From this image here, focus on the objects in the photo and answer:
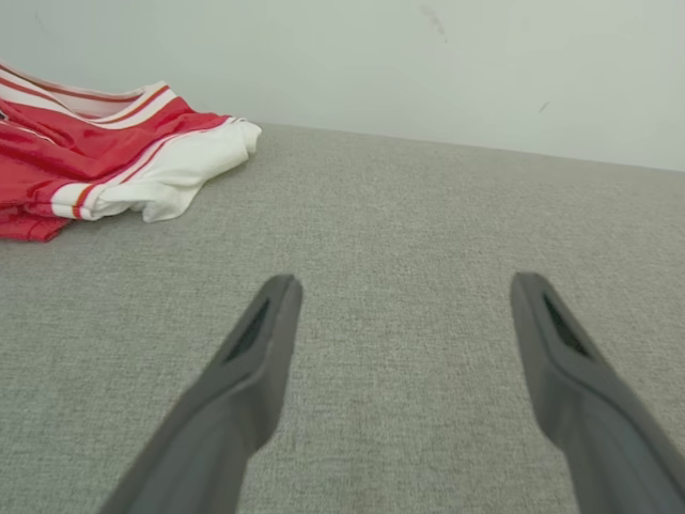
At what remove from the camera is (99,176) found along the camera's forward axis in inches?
12.12

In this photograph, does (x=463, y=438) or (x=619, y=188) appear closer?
(x=463, y=438)

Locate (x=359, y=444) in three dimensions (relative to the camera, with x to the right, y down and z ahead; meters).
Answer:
(0.007, 0.069, 0.201)

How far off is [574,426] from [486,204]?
0.953 feet

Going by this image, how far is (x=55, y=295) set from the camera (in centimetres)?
24.7

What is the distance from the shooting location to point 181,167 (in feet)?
1.036

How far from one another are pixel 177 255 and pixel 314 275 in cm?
6.9

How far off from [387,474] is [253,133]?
24.2 centimetres

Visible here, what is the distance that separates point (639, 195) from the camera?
406 millimetres

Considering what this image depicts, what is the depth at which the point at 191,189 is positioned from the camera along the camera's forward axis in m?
0.322

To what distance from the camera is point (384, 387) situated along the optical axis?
0.722ft

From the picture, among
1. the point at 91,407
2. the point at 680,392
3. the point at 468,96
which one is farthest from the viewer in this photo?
the point at 468,96

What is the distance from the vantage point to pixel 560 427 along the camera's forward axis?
0.259 ft

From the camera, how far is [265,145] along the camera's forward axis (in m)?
0.402

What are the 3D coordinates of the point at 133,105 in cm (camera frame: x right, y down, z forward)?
(-14.9, -10.9, 38.4)

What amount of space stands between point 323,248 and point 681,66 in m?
0.597

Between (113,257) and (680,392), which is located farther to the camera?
(113,257)

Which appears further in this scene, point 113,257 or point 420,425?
point 113,257

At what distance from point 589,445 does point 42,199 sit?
272mm

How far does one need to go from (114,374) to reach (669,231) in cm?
35.0

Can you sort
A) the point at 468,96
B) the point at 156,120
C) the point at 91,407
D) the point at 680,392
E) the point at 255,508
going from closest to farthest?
the point at 255,508 → the point at 91,407 → the point at 680,392 → the point at 156,120 → the point at 468,96

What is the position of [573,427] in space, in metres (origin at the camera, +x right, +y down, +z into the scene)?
(0.033, 0.024, 0.075)

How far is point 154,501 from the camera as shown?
62mm
